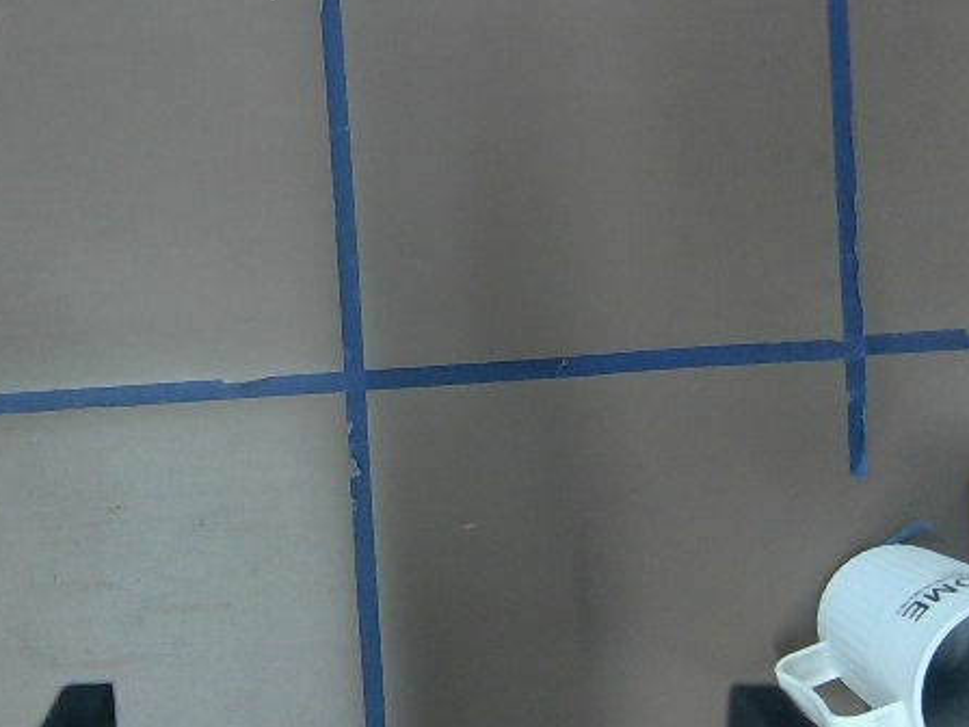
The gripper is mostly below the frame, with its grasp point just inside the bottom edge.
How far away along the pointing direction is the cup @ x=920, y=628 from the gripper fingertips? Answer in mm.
238 millimeters

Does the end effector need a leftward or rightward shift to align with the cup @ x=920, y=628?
right

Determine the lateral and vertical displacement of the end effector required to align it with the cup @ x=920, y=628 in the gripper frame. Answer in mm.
222 millimeters to the right, 82 millimeters down

